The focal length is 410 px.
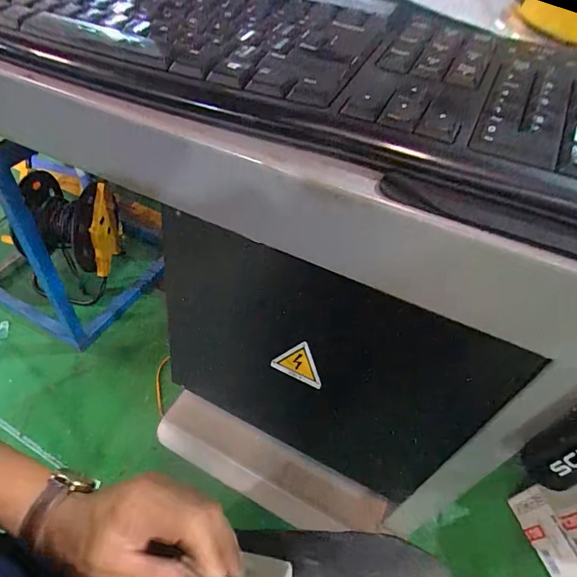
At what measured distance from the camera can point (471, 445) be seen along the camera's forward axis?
68.3 centimetres

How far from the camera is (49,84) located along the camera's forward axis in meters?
0.26

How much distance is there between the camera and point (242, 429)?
1.04 meters

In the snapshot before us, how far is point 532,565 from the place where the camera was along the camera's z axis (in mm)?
1091

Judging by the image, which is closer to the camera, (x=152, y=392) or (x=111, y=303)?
(x=152, y=392)

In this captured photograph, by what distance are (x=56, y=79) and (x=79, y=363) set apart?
1274 millimetres

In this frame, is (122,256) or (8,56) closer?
(8,56)

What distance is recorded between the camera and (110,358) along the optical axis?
4.416 ft

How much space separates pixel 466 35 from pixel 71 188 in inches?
80.36

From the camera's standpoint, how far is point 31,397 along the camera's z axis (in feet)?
4.00

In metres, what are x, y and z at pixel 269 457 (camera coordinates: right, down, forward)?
(-0.053, 0.439, 1.024)

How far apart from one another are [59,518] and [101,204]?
1.29m

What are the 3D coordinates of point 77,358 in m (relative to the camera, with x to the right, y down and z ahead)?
(-0.732, 0.246, 1.340)

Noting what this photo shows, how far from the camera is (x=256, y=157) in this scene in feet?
0.75

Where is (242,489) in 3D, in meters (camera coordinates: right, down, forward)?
(-0.119, 0.515, 0.998)

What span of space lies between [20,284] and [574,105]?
1775 millimetres

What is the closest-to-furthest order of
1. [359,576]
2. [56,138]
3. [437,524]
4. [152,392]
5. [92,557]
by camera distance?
[92,557]
[56,138]
[359,576]
[437,524]
[152,392]

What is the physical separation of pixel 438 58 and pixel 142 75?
16.9cm

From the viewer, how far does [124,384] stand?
4.237 feet

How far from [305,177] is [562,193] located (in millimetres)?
112

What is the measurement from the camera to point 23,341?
135.9cm

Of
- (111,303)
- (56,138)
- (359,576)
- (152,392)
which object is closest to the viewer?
(56,138)

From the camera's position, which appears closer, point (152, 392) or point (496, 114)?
point (496, 114)
